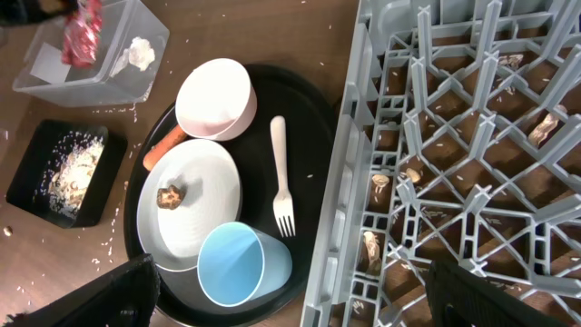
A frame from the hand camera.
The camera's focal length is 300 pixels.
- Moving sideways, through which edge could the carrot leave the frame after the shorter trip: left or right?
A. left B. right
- A.
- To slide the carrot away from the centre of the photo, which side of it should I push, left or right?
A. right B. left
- A.
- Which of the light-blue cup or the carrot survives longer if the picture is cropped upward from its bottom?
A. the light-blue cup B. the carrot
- B.
